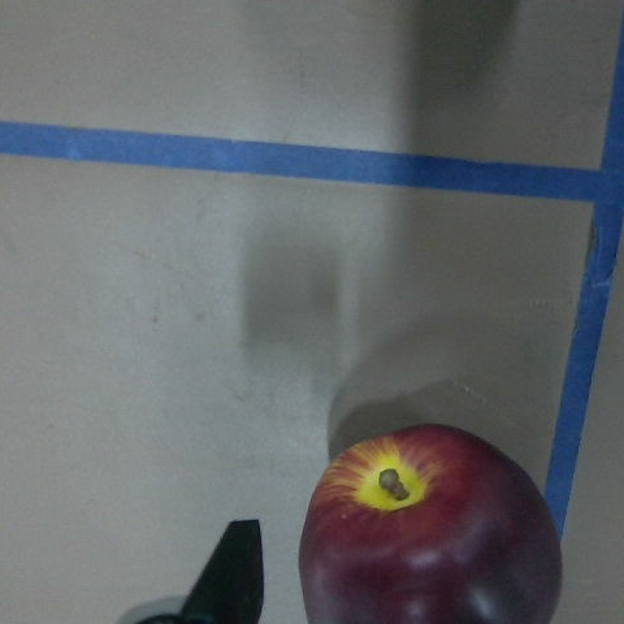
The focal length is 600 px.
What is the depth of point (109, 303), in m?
0.198
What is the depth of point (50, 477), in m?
0.217
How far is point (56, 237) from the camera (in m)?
0.191
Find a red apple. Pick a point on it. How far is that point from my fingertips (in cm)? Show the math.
Where the fingertips would meet: at (441, 530), depth ≈ 16.0 cm
Red apple: at (430, 529), depth ≈ 16.6 cm
Ahead = object depth - fingertip depth = 16.6 - 16.0 = 0.6 cm
Right of the fingertips ≈ -0.2 cm
Down from the fingertips ≈ 0.2 cm
Distance = √(ahead² + right² + down²) = √(0.6² + (-0.2)² + 0.2²) = 0.7 cm
